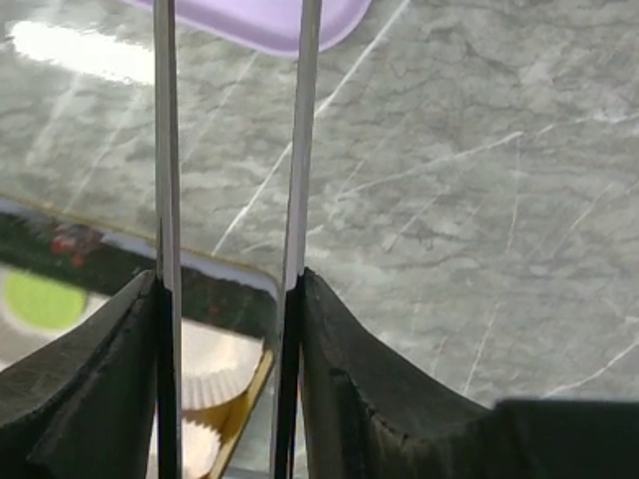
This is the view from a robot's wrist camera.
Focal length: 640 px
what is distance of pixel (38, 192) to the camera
Maybe 32.0 cm.
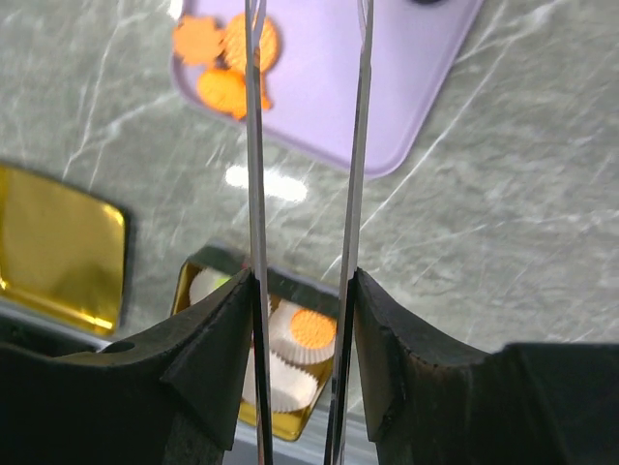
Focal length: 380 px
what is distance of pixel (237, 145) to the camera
Maybe 35.9 cm.
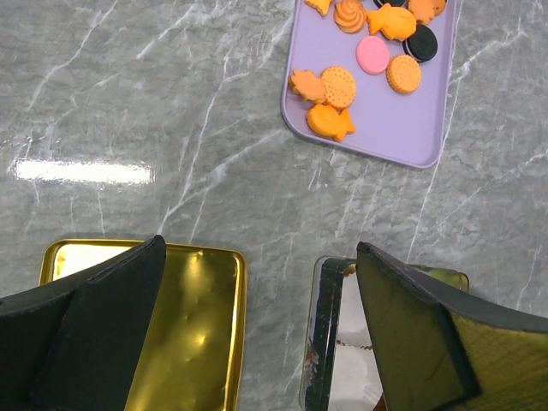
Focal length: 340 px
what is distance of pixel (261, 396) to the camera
Maybe 34.3 cm.
